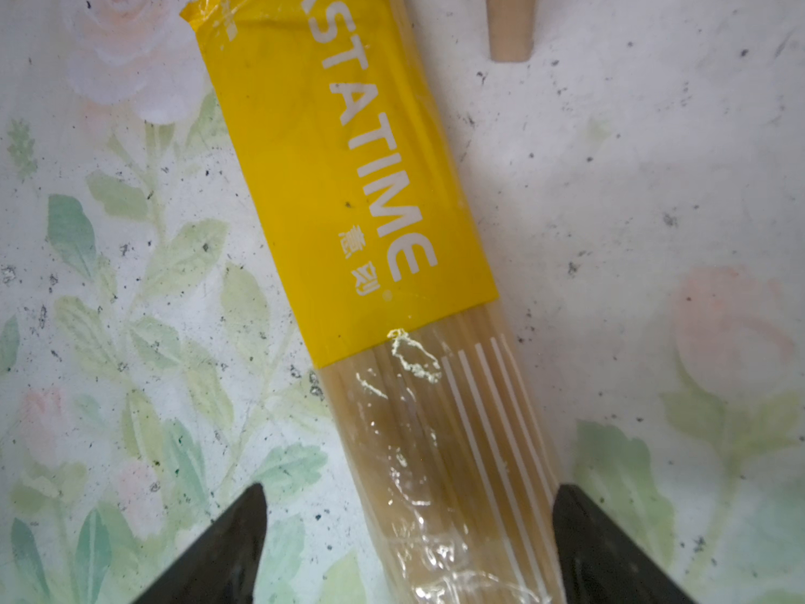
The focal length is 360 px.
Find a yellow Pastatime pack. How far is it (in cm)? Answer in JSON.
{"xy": [304, 26], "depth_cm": 13.1}
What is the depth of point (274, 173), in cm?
13.5
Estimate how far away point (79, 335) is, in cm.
20.1
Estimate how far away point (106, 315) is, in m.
0.196
